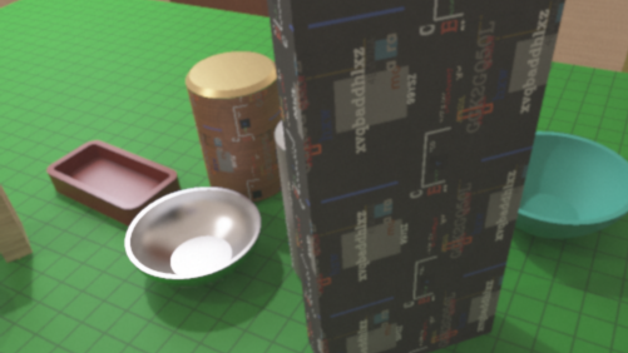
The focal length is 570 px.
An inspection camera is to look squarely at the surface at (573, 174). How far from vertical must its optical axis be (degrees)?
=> 50°
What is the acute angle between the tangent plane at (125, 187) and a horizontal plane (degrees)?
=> 0°
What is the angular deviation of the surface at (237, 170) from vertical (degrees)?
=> 0°
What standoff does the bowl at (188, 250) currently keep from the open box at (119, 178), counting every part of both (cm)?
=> 2.2 cm
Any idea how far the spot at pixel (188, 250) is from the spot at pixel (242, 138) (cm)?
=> 9.9 cm
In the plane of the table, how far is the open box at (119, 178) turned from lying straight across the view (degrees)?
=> 34°
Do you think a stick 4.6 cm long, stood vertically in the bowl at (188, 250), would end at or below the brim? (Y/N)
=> N
